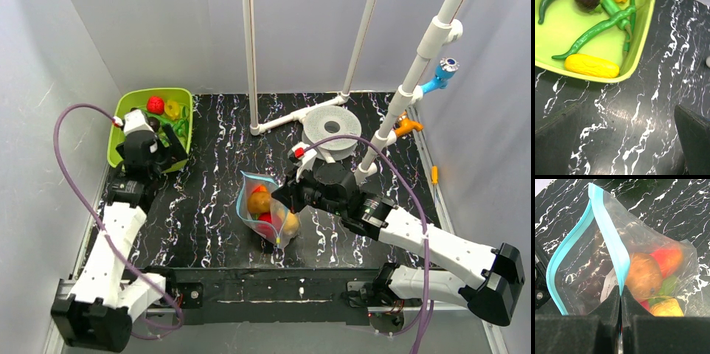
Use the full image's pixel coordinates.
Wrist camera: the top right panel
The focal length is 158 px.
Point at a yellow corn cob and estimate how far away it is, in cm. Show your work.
Location: (592, 66)
Edges: (564, 60), (618, 72)
Apparent size = √((618 − 564)² + (72 − 60)²) = 55 px
True size ≈ 12.0 cm
Depth = focal length × true size / apparent size = 158 × 12.0 / 55 = 34.5 cm
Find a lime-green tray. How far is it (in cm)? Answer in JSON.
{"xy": [638, 54], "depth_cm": 33.3}
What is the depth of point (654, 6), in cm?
47.1
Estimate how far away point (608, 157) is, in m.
0.352
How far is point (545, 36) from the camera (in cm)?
37.5
